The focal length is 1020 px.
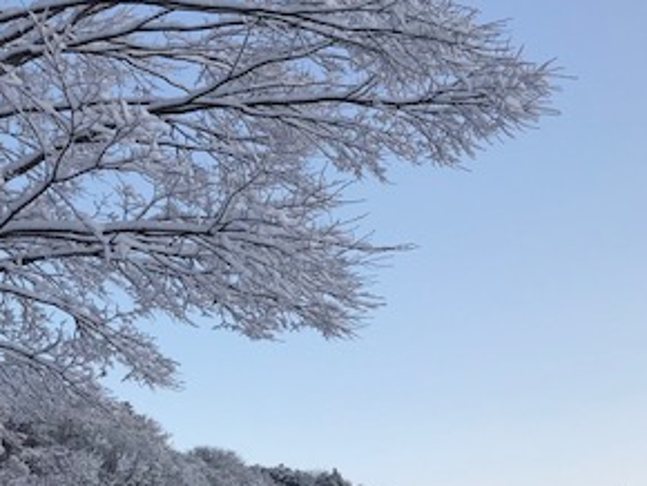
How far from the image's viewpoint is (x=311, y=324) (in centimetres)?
794

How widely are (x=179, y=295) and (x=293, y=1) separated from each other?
91.3 inches

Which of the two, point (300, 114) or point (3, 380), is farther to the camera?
point (3, 380)

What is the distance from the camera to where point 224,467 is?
68.8 m

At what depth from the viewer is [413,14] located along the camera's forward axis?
22.7ft

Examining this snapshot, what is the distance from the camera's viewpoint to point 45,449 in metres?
47.7

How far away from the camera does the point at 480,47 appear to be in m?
7.02

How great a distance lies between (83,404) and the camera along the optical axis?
9.62 m

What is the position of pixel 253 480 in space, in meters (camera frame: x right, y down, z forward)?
(-4.65, 16.04, 69.57)

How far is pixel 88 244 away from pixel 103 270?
2.43 ft

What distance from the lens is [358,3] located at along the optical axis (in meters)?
7.06

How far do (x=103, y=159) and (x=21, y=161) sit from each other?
0.74m

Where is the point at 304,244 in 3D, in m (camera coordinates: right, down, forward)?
(-0.12, 0.01, 7.48)

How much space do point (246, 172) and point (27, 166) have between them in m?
1.56

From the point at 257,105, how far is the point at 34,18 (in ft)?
6.72

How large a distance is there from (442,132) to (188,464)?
5084 centimetres

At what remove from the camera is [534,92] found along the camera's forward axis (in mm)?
7105

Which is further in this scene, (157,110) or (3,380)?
(3,380)

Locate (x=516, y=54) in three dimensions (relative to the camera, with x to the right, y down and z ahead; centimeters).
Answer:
(134, -131, 706)

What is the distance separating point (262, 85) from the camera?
7856 mm
